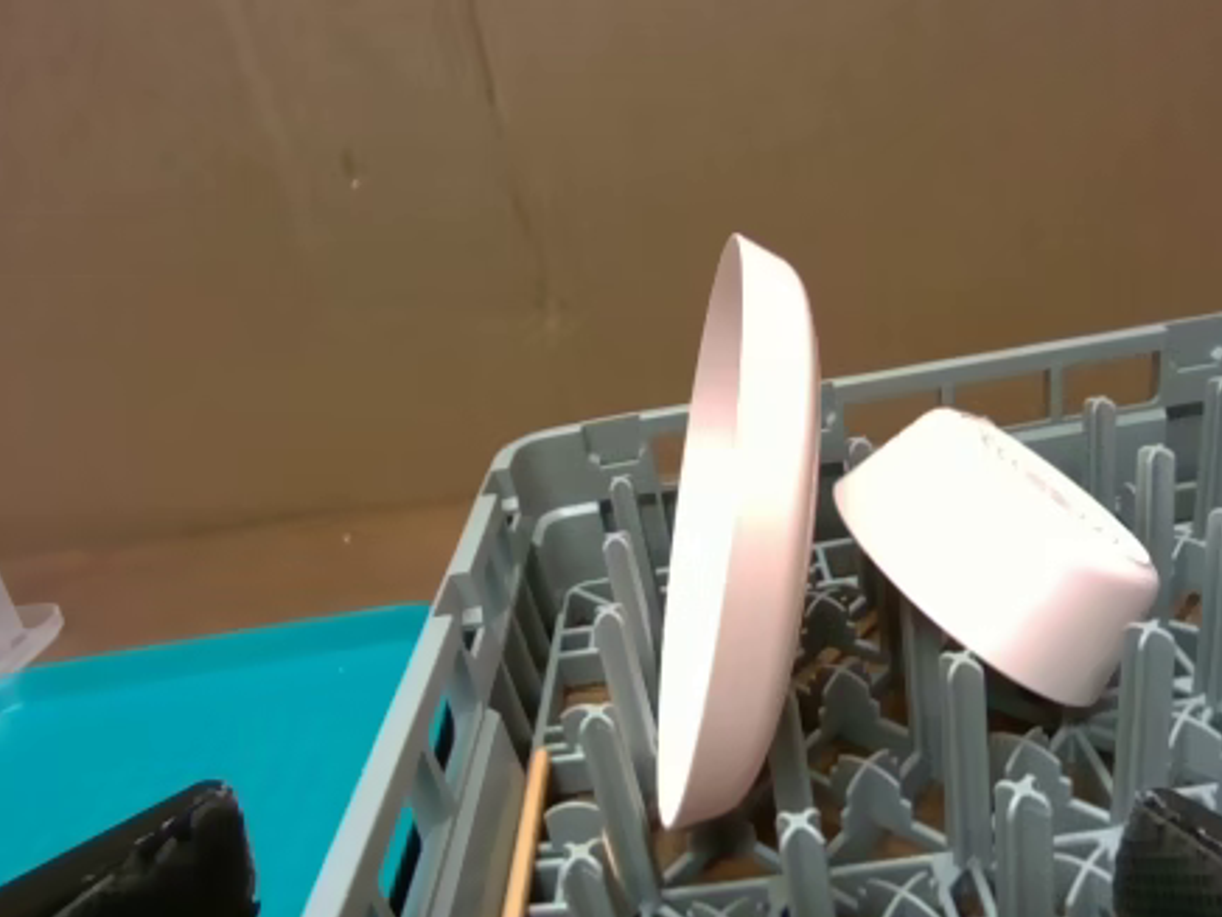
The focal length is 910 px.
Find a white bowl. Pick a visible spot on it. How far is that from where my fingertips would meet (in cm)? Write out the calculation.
Where the fingertips would meet: pixel (676, 835), depth ≈ 9.5 cm
White bowl: pixel (738, 559), depth ≈ 20.3 cm
Forward = object depth − fingertip depth = 20.3 − 9.5 = 10.8 cm
Right of the fingertips ≈ 1.4 cm
Down from the fingertips ≈ -2.2 cm
Total distance = √(forward² + right² + down²) = √(10.8² + 1.4² + (-2.2)²) = 11.1 cm
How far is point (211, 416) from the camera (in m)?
0.648
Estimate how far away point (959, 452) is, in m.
0.297
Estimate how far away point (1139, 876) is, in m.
0.091
